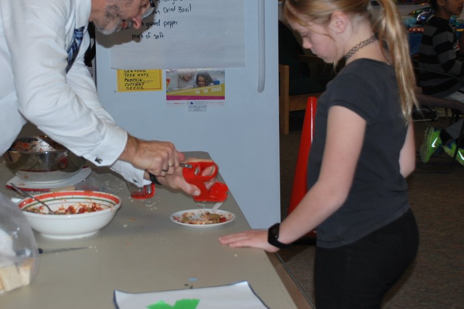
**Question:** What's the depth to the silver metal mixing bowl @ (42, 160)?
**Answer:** 2.7m.

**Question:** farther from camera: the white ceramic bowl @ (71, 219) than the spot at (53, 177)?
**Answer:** No.

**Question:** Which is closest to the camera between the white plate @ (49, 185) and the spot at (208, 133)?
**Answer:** The white plate @ (49, 185).

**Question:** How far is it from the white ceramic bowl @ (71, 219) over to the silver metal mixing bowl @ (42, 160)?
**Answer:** 0.5m.

